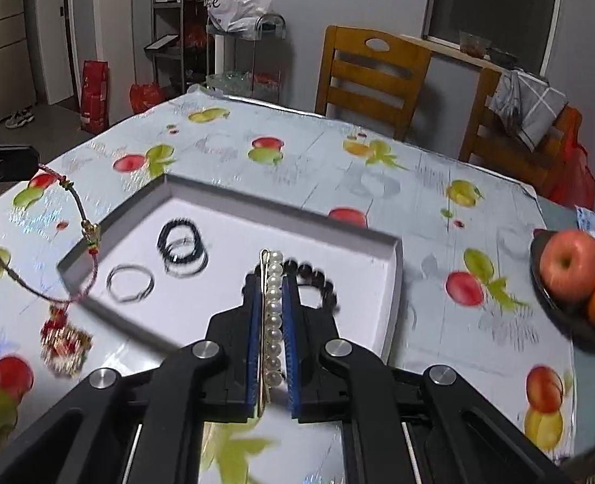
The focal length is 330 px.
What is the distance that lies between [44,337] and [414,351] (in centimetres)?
33.9

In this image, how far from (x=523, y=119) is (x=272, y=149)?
92.9cm

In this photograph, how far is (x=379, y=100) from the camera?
1.187 metres

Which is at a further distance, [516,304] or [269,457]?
[516,304]

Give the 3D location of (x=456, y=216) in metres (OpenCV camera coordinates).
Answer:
(0.236, -0.032, 0.450)

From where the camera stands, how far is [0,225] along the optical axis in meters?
0.317

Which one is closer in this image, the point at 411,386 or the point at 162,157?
the point at 411,386

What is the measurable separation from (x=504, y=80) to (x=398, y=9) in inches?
19.15

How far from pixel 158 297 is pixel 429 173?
463 millimetres

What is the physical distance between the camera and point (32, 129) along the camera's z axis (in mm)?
2034

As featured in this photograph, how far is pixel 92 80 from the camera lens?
1.799 metres

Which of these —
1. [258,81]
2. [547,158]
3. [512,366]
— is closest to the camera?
[512,366]

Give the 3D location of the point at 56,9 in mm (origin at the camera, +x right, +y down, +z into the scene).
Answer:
(-2278, -2172, 1936)

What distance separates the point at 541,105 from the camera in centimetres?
83.4

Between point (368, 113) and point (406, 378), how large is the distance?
1.241 metres

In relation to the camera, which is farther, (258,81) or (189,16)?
(189,16)

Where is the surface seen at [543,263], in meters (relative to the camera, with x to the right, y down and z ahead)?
(0.305, 0.036, 0.327)

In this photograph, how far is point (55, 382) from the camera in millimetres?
206

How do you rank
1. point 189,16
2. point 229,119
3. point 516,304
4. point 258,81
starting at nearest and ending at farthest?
point 516,304 → point 229,119 → point 258,81 → point 189,16

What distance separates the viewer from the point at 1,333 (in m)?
0.219

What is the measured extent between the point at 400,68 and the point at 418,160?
75.7 cm

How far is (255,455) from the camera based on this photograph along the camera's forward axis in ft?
0.671

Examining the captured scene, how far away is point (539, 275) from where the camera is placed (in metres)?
0.334
